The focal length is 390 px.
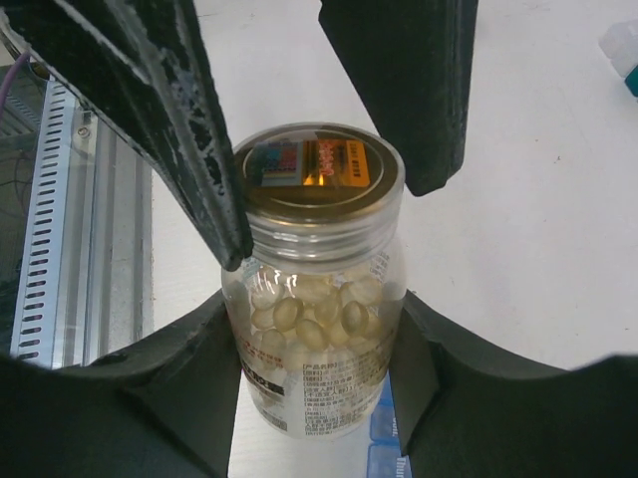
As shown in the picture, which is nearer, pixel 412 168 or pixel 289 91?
pixel 412 168

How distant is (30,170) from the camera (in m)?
0.418

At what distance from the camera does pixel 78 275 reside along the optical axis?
0.365 m

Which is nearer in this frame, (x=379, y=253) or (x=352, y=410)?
(x=379, y=253)

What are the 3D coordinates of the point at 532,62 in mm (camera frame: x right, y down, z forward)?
(240, -203, 434)

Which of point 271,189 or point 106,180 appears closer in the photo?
point 271,189

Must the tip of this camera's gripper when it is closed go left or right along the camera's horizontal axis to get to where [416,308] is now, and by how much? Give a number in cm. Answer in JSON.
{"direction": "right", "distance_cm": 2.9}

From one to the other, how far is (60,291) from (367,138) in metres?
0.377

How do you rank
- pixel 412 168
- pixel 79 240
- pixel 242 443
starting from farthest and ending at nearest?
pixel 79 240 → pixel 242 443 → pixel 412 168

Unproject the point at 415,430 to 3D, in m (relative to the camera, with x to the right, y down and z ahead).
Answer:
(0.024, 0.049, 0.099)

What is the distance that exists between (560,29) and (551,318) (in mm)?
348

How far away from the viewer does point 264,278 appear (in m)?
0.090

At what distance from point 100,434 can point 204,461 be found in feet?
0.144

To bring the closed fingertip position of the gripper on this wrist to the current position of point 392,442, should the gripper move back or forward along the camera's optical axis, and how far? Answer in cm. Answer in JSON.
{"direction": "forward", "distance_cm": 12.8}

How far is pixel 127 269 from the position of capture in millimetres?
366

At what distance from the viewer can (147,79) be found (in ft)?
0.203

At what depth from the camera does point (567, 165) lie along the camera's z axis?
383mm

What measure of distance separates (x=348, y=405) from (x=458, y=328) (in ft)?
0.129

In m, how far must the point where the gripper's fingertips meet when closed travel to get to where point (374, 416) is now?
0.182

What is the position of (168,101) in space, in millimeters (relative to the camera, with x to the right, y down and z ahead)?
(-24, -22, 60)

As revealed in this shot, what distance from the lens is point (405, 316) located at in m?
0.109

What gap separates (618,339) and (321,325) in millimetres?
342

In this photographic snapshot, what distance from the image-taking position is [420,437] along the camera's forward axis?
95mm

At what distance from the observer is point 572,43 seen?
1.449 ft

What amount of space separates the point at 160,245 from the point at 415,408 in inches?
12.79

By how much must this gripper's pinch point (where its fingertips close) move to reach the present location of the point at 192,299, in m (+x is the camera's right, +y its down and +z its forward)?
(-0.113, 0.034, 0.198)

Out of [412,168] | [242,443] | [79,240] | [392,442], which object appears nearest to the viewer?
[412,168]
